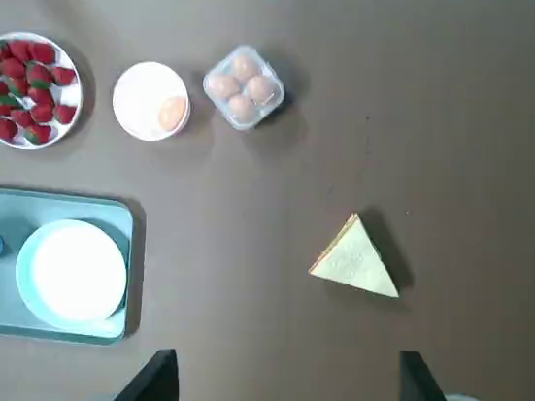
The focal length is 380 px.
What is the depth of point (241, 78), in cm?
56.5
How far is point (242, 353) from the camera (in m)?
0.649
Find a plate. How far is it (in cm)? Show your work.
Pixel: (70, 270)
Edge pixels: (17, 287), (122, 259)
Apparent size = √((122 − 17)² + (287 − 259)²) = 109 px
True size ≈ 17.6 cm
Depth = focal length × true size / apparent size = 380 × 17.6 / 109 = 61.4 cm
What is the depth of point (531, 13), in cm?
59.4
